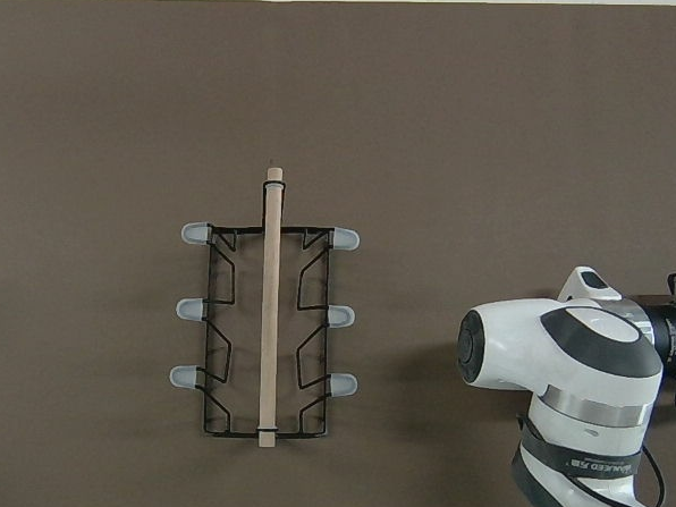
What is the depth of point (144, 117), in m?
0.888
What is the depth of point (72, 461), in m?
0.843
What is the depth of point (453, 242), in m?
0.873
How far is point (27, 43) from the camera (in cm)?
89.3
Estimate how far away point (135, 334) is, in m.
0.853
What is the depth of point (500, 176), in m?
0.879
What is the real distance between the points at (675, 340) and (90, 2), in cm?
72.5
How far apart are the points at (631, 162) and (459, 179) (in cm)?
19.5
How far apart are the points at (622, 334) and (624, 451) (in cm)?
9.8
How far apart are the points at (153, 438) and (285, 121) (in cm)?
38.5
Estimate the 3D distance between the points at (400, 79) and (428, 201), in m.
0.144
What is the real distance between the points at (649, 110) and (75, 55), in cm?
65.9
